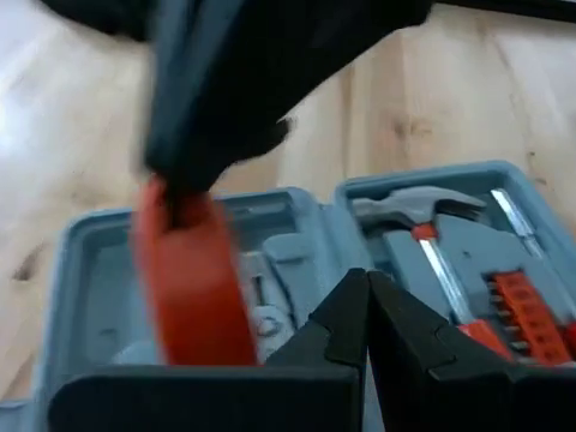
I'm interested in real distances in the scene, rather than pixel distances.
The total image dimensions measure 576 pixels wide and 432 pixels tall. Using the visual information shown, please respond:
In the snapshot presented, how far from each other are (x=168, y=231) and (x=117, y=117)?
220mm

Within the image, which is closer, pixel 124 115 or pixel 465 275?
pixel 465 275

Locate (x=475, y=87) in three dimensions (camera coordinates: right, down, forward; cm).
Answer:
(16.0, -11.0, 31.6)

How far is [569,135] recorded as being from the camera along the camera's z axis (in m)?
0.280

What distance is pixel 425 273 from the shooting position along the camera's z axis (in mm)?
196

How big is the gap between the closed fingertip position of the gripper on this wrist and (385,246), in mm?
108

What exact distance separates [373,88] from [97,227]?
0.734 feet

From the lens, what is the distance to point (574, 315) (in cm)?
18.2

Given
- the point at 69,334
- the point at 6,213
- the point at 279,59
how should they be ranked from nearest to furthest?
the point at 279,59 → the point at 69,334 → the point at 6,213

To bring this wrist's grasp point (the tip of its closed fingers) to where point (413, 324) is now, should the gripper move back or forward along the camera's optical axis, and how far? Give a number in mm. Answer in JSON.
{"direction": "back", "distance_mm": 38}

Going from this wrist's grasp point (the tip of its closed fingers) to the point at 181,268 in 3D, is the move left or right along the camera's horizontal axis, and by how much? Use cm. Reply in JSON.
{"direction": "left", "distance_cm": 4.4}

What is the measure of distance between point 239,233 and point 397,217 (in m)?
0.090

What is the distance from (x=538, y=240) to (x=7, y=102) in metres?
0.356

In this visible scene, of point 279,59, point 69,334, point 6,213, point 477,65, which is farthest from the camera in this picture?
point 477,65

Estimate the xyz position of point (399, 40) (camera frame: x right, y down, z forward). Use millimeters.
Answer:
(105, -166, 357)

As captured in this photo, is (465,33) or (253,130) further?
(465,33)

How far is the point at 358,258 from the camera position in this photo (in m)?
0.191

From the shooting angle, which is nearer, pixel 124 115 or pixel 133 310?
pixel 133 310

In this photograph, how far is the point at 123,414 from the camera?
0.039m

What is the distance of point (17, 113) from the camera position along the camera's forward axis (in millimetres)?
276

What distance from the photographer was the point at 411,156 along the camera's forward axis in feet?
0.861

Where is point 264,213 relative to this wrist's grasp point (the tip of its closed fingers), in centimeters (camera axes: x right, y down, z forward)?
(-3.3, -2.2, 10.7)

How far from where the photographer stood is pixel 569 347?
17.4 centimetres

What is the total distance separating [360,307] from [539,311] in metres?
0.153

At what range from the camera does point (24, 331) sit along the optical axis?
187mm

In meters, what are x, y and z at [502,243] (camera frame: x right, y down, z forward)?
(0.125, 0.016, 0.214)

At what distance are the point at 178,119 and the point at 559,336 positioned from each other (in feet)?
0.642
